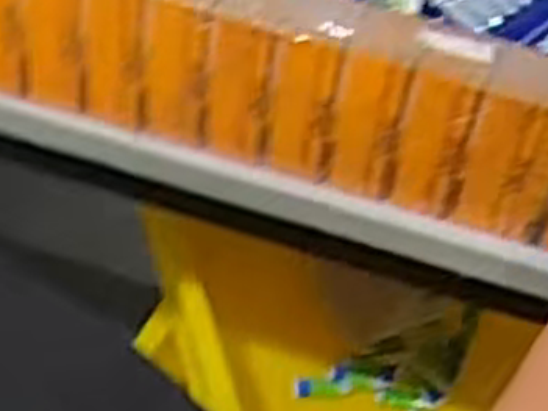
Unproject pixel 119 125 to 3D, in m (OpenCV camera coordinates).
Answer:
(-0.096, -0.049, 0.754)

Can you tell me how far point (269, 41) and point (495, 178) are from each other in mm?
152

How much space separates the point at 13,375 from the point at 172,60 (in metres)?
0.207

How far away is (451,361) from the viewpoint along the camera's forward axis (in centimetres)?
110.6

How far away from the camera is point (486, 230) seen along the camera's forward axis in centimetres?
73.3

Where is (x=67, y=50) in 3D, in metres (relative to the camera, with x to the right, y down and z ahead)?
(-0.123, -0.092, 0.724)

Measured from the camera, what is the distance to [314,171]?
2.419 feet

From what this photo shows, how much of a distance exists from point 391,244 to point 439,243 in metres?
0.030

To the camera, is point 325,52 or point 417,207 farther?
point 417,207

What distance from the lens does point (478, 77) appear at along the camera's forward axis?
653 mm

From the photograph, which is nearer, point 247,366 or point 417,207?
point 417,207

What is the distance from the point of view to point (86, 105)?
2.460 ft

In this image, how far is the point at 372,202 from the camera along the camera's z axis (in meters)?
0.743

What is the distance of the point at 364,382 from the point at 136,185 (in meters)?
0.394

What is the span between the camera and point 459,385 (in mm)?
1094

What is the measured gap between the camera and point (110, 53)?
0.713 m

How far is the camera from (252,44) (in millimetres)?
682

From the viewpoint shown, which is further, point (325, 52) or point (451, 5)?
point (451, 5)

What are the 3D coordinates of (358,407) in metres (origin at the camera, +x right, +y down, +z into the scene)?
(0.074, 0.176, 1.075)

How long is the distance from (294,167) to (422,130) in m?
0.091

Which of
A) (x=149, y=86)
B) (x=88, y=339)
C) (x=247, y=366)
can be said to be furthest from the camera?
(x=247, y=366)

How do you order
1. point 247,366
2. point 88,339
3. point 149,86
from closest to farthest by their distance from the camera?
point 88,339, point 149,86, point 247,366

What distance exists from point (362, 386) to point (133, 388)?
1.666 ft
